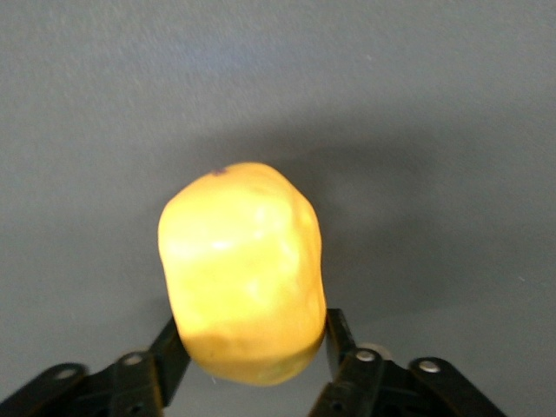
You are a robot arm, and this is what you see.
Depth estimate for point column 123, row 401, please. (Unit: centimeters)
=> 8.6 centimeters
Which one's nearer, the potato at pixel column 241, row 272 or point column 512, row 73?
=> the potato at pixel column 241, row 272
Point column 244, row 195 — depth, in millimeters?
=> 111 millimeters
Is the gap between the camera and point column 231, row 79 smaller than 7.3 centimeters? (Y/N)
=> N
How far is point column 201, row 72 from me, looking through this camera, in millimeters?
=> 130 millimeters
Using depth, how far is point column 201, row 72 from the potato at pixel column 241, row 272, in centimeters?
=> 7.9 centimeters
